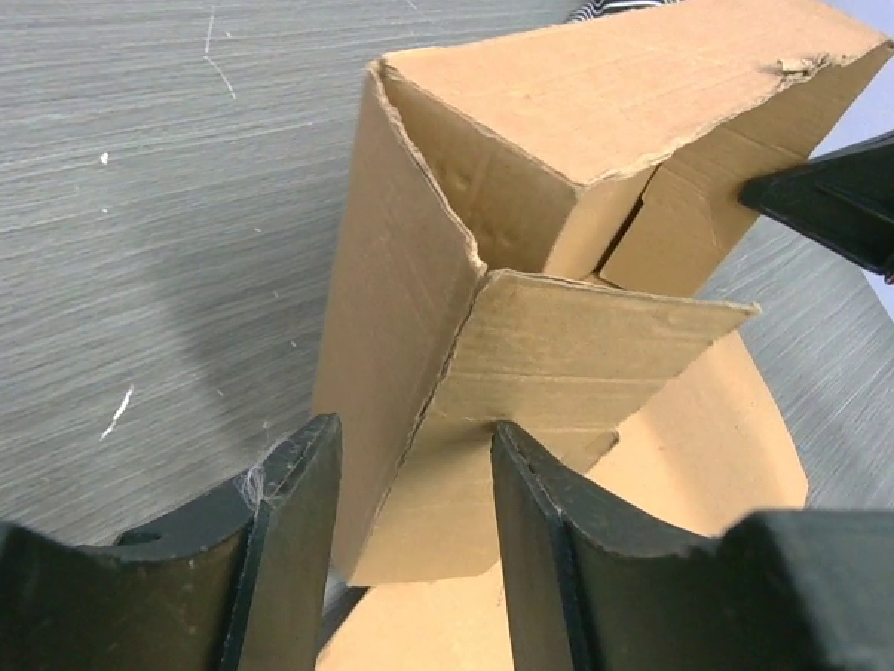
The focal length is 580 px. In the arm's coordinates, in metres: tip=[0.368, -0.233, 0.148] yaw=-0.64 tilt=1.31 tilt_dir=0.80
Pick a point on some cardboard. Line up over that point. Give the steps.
Cardboard: at (585, 152)
Where the gripper would land: (410, 424)
Offset right in the picture ≈ 0.008 m
Offset up in the picture ≈ 0.042 m
Picture right, in the arm's axes = (cos(yaw), sin(yaw)) = (cos(-0.64), sin(-0.64)) = (0.802, -0.597)
Picture up, in the arm's axes = (-sin(yaw), cos(yaw)) = (0.597, 0.802)
Move = offset right × picture right + offset up × picture up = 0.008 × (0.802, -0.597) + 0.042 × (0.597, 0.802) = (0.031, 0.029) m
Target = tip + move = (0.368, -0.233) + (0.031, 0.029) = (0.399, -0.204) m
Length of the move = √(0.031² + 0.029²) = 0.042 m
Lined up already (within 0.02 m)? 0.042 ≥ 0.02, so no
